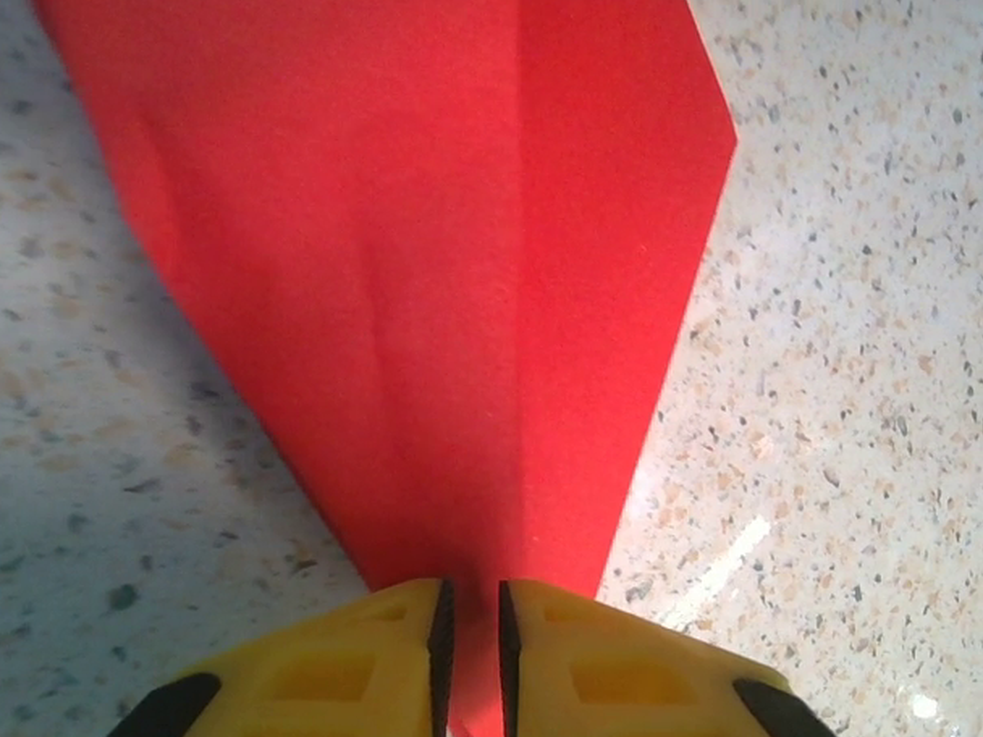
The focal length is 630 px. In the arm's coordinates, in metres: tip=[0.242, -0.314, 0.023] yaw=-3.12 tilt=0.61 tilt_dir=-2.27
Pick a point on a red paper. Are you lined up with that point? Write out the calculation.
Red paper: at (422, 209)
Going straight down, the gripper lands at: (443, 582)
Gap right in the picture ≈ -0.005 m
Gap up in the picture ≈ 0.061 m
Picture right, in the arm's axes = (cos(yaw), sin(yaw)) = (cos(-3.12), sin(-3.12)) = (-1.000, -0.022)
Picture up, in the arm's axes = (-sin(yaw), cos(yaw)) = (0.022, -1.000)
Move = gap right × picture right + gap up × picture up = -0.005 × (-1.000, -0.022) + 0.061 × (0.022, -1.000) = (0.006, -0.061) m
New position = tip + move = (0.242, -0.314) + (0.006, -0.061) = (0.248, -0.375) m
Length of the move = √(0.006² + (-0.061)²) = 0.061 m
Lined up (within 0.02 m)? 0.061 ≥ 0.02, so no
